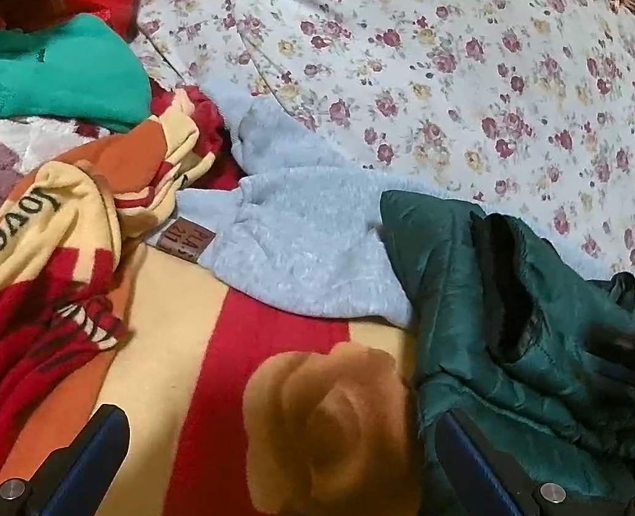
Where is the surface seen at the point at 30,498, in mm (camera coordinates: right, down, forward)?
(-60, 49, 51)

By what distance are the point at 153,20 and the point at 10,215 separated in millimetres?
408

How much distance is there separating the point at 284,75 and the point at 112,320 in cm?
35.2

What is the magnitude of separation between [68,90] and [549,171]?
0.522 metres

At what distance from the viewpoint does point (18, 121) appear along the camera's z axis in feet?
0.691

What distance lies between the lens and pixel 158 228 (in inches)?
10.82

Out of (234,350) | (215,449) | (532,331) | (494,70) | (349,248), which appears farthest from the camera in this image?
(494,70)

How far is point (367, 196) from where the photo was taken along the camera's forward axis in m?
0.352

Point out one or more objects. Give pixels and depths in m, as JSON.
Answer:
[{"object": "light grey sweatshirt", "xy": [286, 246], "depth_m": 0.294}, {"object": "bright green garment", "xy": [51, 72], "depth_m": 0.244}, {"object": "jacket", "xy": [522, 351], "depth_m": 0.176}, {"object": "floral bedsheet", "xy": [472, 48], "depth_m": 0.409}]

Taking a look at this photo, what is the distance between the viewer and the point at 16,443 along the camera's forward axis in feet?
0.387

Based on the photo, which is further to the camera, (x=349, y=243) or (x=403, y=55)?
(x=403, y=55)

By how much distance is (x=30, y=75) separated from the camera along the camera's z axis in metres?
0.224

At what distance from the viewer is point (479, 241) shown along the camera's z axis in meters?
0.234

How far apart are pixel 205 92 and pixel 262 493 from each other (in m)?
0.355

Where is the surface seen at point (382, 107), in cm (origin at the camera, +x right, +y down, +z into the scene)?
(7.8, -17.8, 42.0)

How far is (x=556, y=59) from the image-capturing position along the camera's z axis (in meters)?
0.387

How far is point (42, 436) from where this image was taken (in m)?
0.127

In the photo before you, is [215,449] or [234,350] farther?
[234,350]
